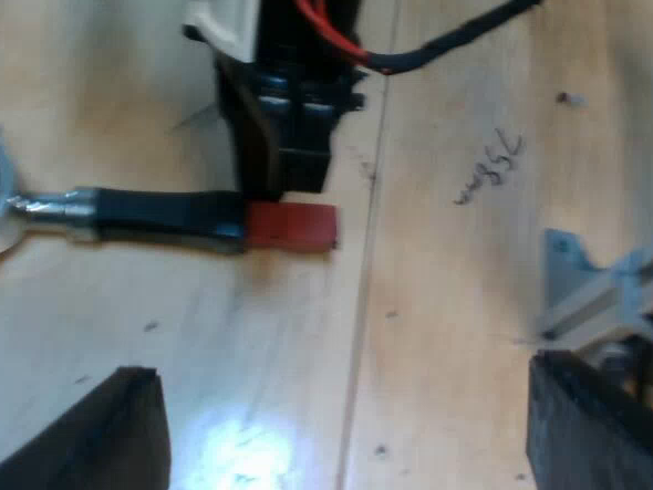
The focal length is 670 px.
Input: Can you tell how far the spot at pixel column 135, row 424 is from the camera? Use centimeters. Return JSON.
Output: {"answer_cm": 10.2}
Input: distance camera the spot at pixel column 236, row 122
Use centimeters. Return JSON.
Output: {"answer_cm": 30.1}
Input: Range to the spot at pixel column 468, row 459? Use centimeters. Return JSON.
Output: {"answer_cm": 32.4}
